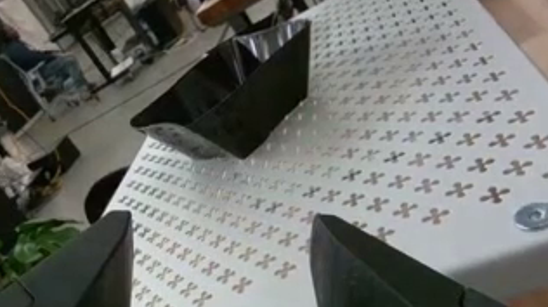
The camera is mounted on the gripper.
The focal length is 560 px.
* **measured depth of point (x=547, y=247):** 0.168 meters.
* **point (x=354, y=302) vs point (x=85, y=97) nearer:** Point (x=354, y=302).
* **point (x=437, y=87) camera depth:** 0.258 meters.
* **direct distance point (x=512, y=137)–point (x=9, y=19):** 4.536 meters.
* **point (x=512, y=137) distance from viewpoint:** 0.208 meters.
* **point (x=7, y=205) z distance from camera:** 3.292 meters.
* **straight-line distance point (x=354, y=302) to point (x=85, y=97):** 4.629 meters.
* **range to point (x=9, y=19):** 4.076 meters.
